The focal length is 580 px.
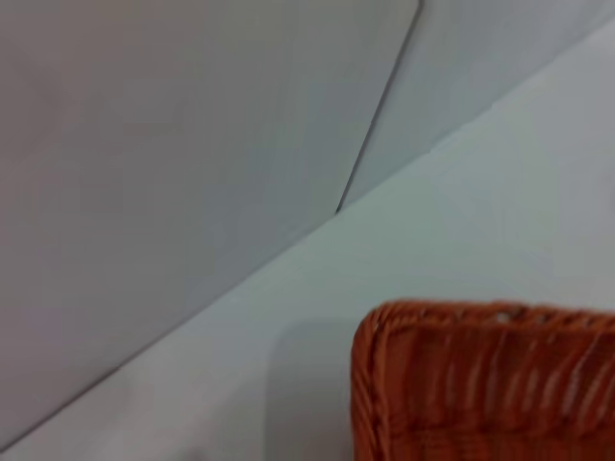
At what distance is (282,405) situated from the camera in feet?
1.135

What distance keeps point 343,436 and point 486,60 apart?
294 mm

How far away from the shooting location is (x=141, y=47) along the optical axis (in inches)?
7.45

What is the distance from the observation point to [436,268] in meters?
0.425

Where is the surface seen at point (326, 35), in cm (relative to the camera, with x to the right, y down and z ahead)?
(1.1, -8.8, 26.0)

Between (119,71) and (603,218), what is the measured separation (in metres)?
0.429

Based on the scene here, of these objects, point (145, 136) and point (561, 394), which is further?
point (561, 394)

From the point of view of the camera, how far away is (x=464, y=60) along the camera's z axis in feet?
1.354

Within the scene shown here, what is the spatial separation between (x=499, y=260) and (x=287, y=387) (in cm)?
19.3

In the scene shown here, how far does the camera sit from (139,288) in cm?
29.6

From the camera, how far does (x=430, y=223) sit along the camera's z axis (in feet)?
1.473

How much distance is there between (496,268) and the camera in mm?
435

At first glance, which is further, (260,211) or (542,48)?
(542,48)

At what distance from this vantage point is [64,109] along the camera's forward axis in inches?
7.27

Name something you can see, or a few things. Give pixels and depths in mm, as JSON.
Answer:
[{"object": "basket", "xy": [479, 385], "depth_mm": 362}]

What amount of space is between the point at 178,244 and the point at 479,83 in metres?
0.298

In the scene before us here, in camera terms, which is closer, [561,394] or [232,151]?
[232,151]

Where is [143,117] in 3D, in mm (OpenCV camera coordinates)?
(-57, -42, 212)
